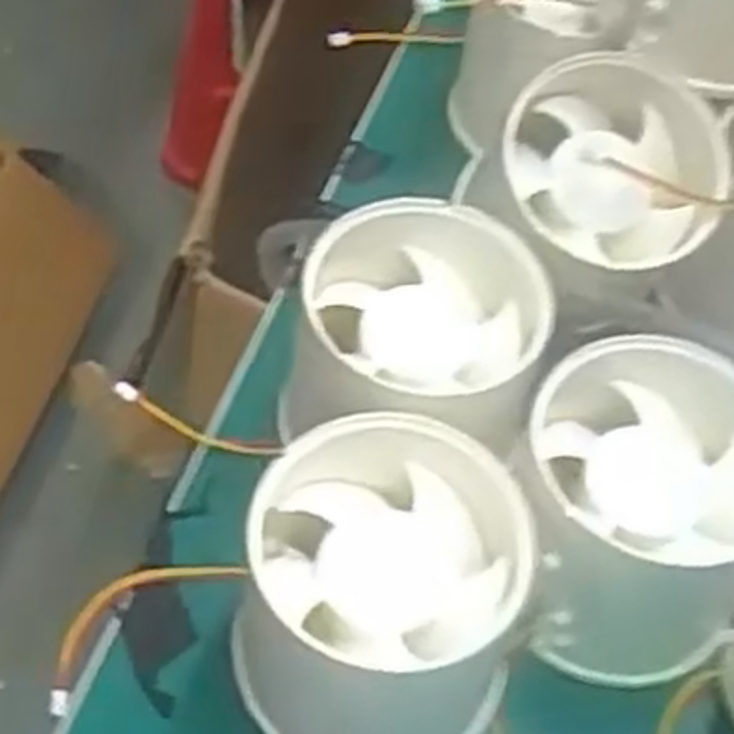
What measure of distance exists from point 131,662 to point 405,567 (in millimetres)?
65

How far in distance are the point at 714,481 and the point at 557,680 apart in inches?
2.07

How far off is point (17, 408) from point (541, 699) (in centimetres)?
118.8

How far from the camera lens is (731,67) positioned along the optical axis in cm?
30.1

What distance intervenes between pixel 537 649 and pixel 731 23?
5.69 inches

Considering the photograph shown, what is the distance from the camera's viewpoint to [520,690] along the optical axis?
10.74 inches

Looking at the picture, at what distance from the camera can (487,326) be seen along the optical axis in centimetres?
28.4

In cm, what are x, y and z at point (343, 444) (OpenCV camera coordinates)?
(-0.5, 1.5, 25.5)

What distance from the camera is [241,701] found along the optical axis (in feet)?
0.88

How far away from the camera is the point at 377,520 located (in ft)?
0.83

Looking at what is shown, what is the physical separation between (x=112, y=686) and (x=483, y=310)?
11.1cm

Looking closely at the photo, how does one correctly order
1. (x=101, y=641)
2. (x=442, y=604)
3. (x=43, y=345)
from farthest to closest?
(x=43, y=345)
(x=101, y=641)
(x=442, y=604)

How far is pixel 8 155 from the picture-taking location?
1.19 meters

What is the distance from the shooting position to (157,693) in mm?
269

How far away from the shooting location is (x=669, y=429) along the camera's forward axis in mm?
271

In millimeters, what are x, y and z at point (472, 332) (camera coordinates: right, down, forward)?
(23, -8, 284)

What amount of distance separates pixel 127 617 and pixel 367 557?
6.0 centimetres

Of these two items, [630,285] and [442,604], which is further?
[630,285]

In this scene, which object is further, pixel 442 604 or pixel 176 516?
pixel 176 516

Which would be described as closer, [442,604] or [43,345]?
[442,604]

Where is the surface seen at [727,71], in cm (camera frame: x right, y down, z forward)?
(8.3, -6.8, 30.1)

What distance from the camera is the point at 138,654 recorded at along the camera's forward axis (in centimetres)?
27.4

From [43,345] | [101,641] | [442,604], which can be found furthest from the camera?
[43,345]
